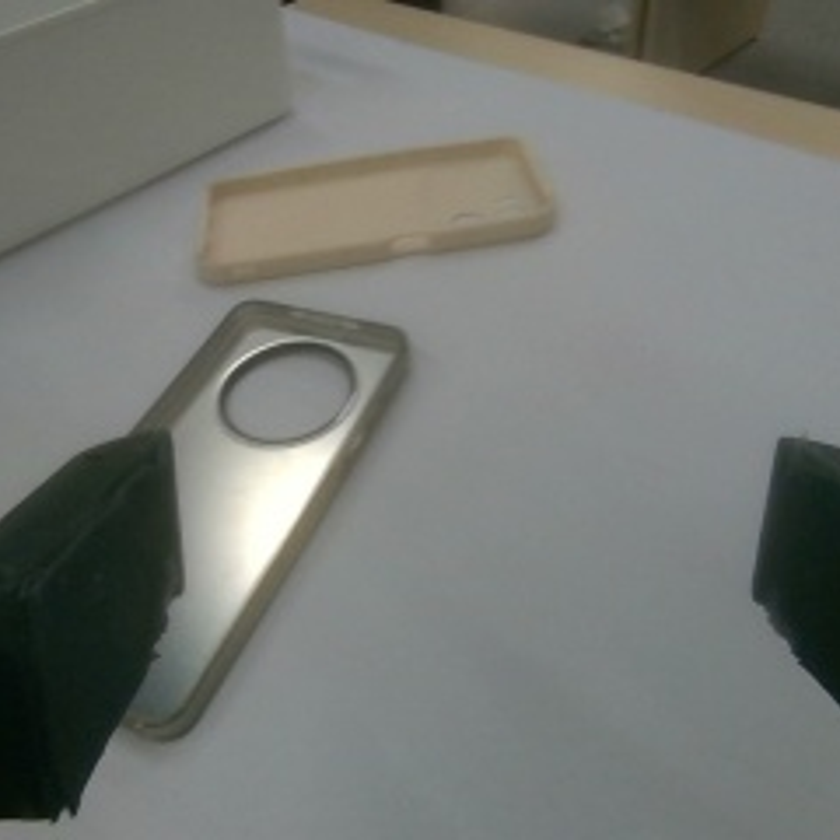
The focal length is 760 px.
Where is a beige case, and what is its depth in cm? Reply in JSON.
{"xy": [376, 211], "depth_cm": 36.8}
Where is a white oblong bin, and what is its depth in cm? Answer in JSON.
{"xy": [8, 120], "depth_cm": 34.4}
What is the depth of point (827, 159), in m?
0.353
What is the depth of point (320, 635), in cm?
21.8
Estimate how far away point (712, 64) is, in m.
1.938
